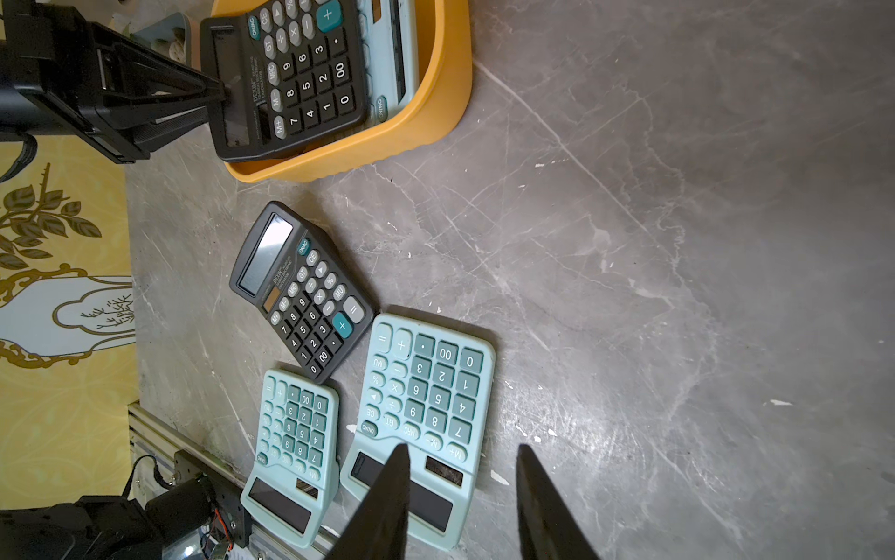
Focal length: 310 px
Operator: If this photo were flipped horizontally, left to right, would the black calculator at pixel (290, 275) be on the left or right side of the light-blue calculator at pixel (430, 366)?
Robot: right
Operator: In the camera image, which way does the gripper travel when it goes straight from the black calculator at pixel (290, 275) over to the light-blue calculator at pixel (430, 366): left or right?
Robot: right
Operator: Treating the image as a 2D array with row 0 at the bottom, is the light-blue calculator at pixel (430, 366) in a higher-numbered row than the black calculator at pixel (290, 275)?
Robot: no
